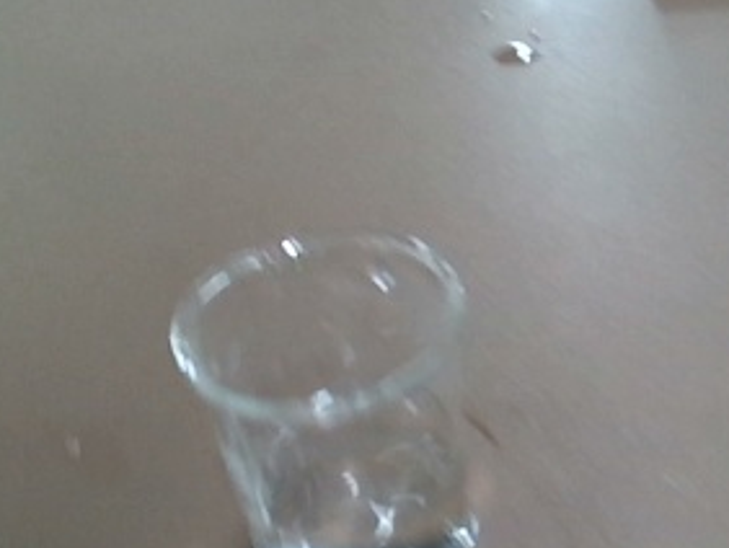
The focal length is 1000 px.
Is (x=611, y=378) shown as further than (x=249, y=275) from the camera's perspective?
No

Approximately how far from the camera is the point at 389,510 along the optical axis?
0.661ft

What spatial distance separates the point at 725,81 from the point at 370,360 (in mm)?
171

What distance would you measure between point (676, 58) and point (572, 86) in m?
0.041

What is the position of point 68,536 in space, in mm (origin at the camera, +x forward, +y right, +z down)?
(209, -62, 55)

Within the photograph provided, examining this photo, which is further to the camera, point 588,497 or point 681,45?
point 681,45

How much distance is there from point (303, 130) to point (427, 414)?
144 millimetres

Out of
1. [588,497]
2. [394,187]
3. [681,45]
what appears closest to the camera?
[588,497]

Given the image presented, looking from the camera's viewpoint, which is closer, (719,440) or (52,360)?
(719,440)

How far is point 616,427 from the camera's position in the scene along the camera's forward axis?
0.703ft

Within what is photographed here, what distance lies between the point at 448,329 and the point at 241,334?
0.053 meters

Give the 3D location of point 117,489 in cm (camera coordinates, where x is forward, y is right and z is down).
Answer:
(21.9, -5.4, 4.7)

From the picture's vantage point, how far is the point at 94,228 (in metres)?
0.307

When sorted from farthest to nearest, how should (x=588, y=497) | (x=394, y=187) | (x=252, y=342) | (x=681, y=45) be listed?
1. (x=681, y=45)
2. (x=394, y=187)
3. (x=252, y=342)
4. (x=588, y=497)

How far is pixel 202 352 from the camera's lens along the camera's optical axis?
252 mm

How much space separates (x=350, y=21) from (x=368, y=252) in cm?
15.6

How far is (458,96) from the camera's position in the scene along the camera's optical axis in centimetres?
34.7

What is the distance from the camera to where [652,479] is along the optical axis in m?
0.201

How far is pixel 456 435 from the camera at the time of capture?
0.219 metres

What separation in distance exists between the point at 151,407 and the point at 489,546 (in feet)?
0.298

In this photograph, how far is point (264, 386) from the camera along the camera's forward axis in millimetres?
239

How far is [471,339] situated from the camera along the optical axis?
24.4cm

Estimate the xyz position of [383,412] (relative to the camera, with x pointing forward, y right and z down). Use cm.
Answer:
(22.6, 0.5, 3.2)
